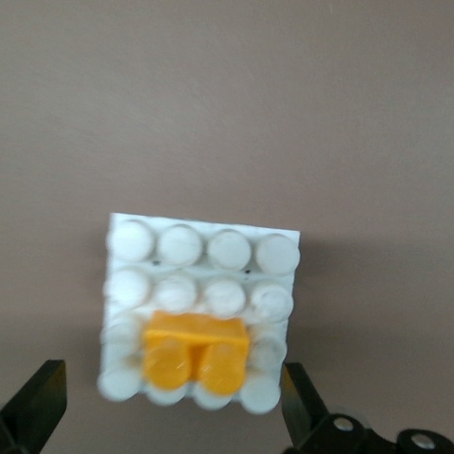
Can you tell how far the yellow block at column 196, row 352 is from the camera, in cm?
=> 21.9 cm
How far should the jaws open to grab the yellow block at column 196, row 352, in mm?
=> 42 mm
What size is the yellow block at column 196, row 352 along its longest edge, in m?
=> 0.062 m
